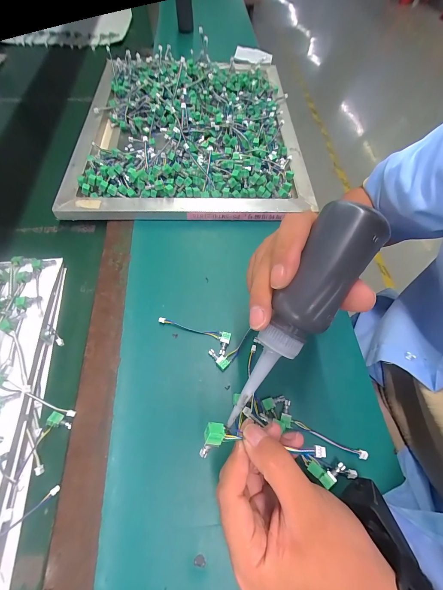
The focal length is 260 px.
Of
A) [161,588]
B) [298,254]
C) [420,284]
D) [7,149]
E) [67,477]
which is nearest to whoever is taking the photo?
[298,254]

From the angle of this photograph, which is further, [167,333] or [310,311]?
[167,333]

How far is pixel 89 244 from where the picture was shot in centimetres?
42.9

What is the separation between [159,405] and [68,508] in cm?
11.7

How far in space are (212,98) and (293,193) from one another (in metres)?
0.365

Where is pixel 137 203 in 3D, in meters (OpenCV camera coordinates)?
(-0.134, -0.146, 0.416)

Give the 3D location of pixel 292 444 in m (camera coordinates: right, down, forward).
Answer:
(0.055, 0.116, 0.202)

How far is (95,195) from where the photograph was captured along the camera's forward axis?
440mm

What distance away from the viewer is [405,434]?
1.070 ft

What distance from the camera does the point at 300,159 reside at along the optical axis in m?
0.479

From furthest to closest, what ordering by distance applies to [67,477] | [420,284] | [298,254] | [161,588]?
[420,284]
[67,477]
[161,588]
[298,254]

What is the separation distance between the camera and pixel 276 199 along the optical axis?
42.8cm

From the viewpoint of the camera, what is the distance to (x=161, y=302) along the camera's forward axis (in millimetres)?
355

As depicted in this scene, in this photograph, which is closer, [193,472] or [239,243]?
[193,472]

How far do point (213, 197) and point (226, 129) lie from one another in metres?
0.184

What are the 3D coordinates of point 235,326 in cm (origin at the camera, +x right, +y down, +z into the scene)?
(1.8, 4.1, 33.5)

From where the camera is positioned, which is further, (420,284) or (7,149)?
(7,149)

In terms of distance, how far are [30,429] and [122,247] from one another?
255mm

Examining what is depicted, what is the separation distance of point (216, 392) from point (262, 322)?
16.8 cm

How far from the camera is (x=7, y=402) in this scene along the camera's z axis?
27.2 centimetres

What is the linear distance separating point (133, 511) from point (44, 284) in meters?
0.295

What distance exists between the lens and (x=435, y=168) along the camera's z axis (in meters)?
0.268

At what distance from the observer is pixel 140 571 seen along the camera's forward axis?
22.5 centimetres
